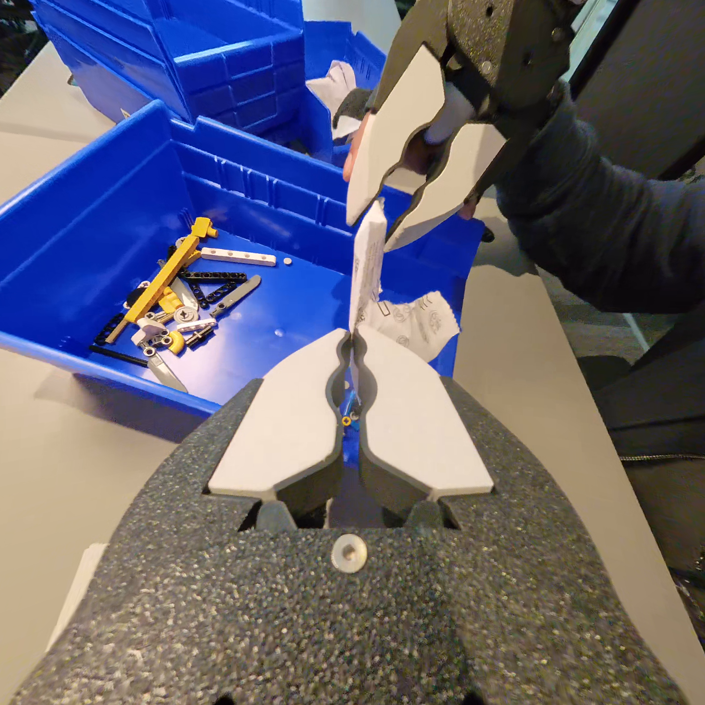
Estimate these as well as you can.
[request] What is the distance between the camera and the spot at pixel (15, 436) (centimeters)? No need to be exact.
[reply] Roughly 20 centimetres.
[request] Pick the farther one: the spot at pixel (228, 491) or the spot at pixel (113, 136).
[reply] Farther: the spot at pixel (113, 136)
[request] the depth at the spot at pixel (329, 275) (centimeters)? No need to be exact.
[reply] 32 centimetres from the camera.
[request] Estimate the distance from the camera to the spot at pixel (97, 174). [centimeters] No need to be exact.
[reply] Roughly 20 centimetres.
